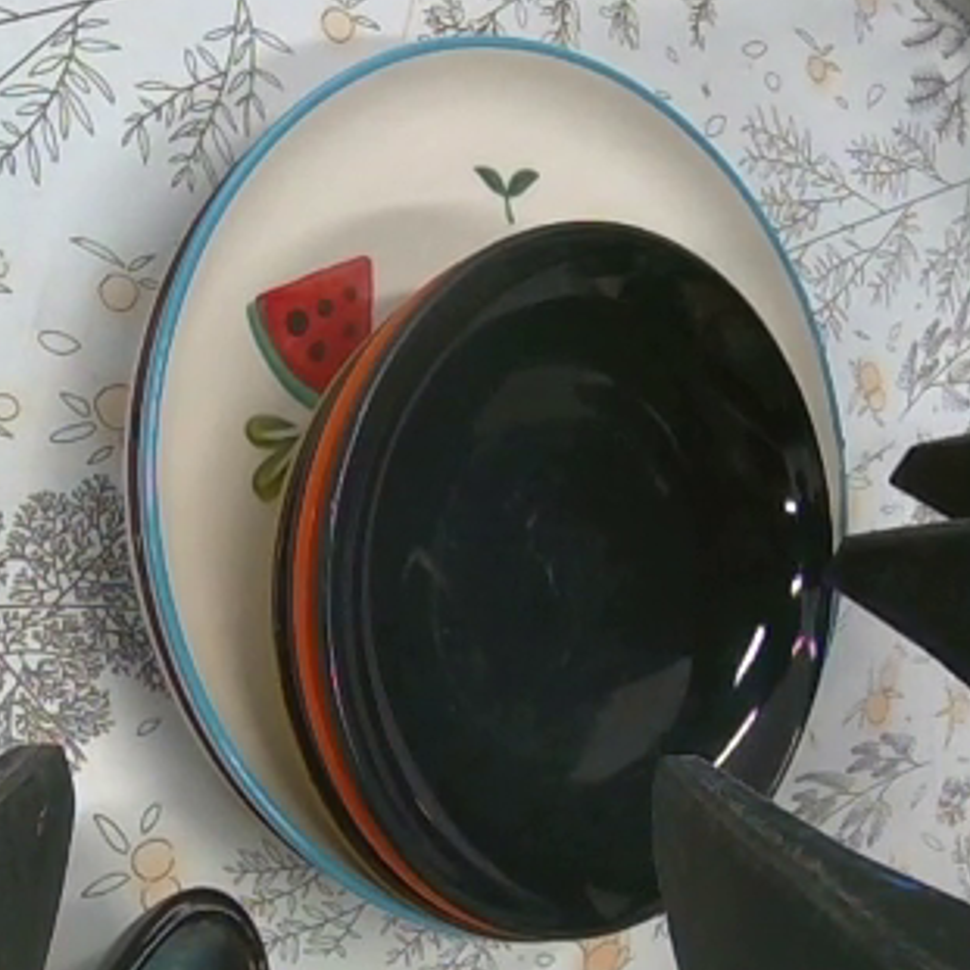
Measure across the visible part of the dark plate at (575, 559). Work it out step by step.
True span ≈ 14.3 cm
Opposite edges: (577, 226), (577, 934)
Span in pixels = 934 - 226 = 708 px
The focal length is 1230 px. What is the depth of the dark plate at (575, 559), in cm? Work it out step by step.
Distance from the camera = focal length · true span / span in pixels = 1230 · 14.3 / 708 = 24.8 cm
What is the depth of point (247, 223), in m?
0.242
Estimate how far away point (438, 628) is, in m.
0.249
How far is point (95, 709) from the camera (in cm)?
25.4
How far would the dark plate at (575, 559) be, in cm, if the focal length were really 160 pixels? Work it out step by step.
Distance from the camera = focal length · true span / span in pixels = 160 · 14.3 / 708 = 3.2 cm
